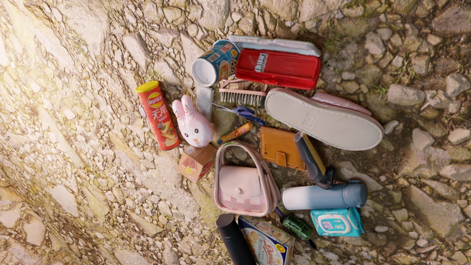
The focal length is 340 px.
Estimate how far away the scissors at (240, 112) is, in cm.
89.4
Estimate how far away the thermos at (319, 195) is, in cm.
89.0
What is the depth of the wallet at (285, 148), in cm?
90.2
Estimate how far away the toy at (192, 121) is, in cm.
97.8
